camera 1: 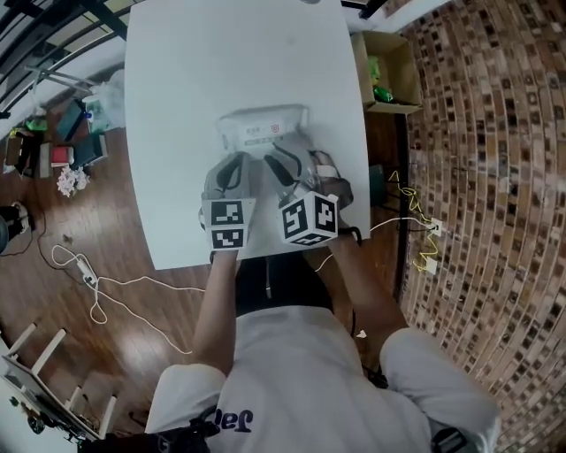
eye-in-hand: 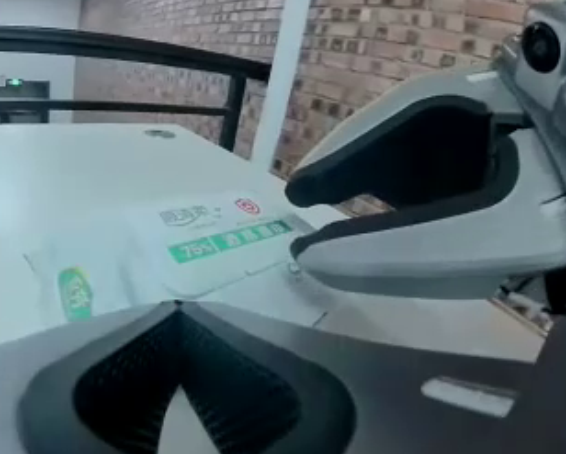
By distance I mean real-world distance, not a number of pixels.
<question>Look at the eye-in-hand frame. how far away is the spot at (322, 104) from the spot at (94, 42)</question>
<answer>Best guess: 87.3 cm.</answer>
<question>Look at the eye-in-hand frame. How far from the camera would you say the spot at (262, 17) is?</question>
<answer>Around 113.4 cm.</answer>
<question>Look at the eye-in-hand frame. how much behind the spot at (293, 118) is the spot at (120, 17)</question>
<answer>The spot at (120, 17) is 101.2 cm farther back.</answer>
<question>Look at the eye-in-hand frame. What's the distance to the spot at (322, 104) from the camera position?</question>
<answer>107.7 cm from the camera.</answer>
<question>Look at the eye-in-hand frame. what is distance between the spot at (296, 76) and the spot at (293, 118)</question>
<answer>Around 18.4 cm, point to point.</answer>
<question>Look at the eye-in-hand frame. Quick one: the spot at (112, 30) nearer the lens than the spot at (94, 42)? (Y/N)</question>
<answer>N</answer>
